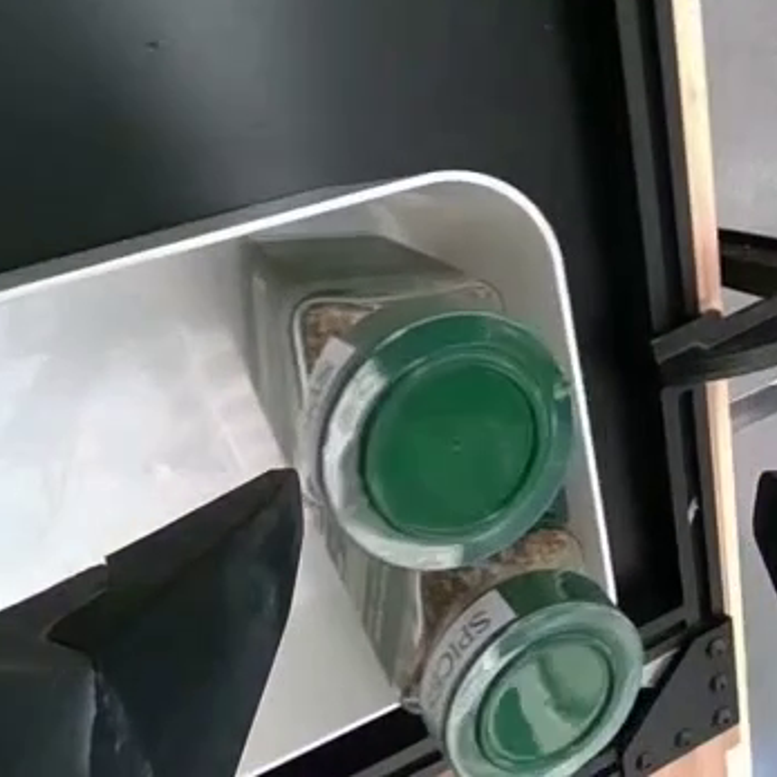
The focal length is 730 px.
Is the gripper's aim off the green-lidded jar at (435,419) by no more than 0.03 m? Return a boolean.
true
